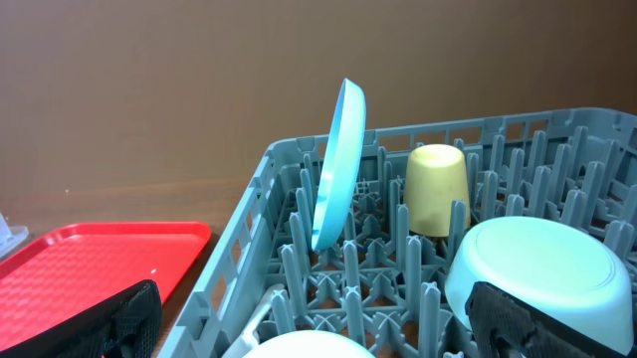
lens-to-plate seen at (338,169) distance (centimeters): 25.5
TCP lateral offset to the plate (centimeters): 1.8 to the right
